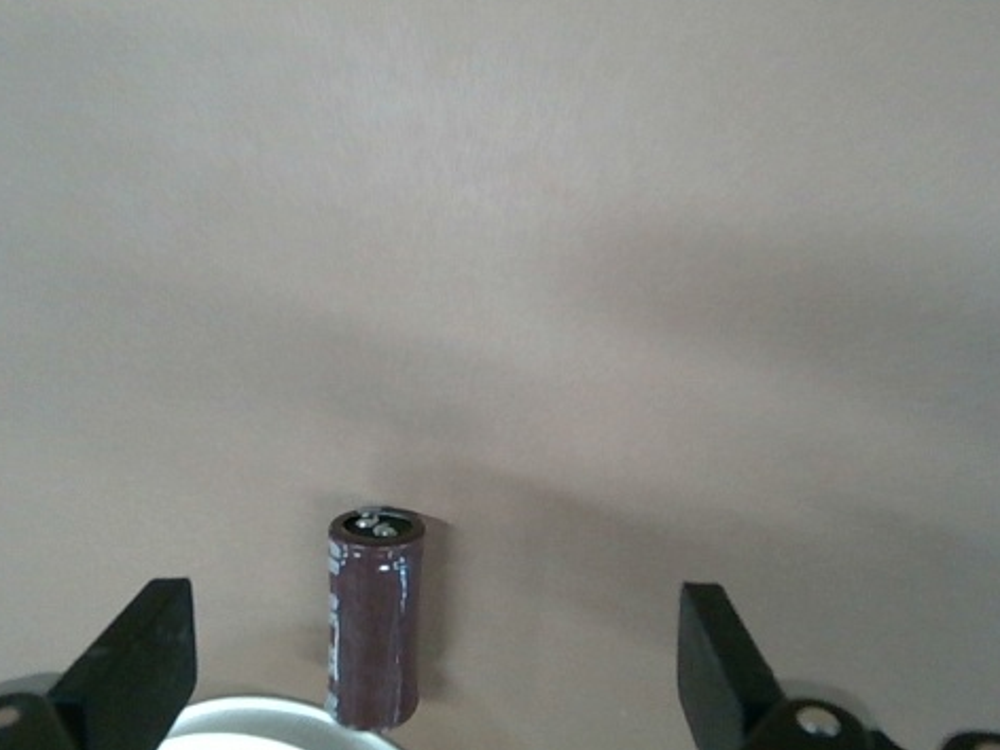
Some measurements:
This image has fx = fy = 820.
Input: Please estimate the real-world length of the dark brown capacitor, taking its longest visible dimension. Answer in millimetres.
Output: 66
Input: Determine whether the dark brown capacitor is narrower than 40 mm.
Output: Yep.
